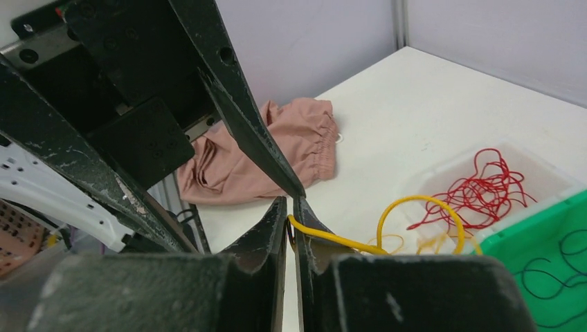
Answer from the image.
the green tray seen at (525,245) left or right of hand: Right
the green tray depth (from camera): 37.2 centimetres
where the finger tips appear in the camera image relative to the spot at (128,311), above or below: Above
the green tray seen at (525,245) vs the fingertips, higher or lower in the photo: Lower
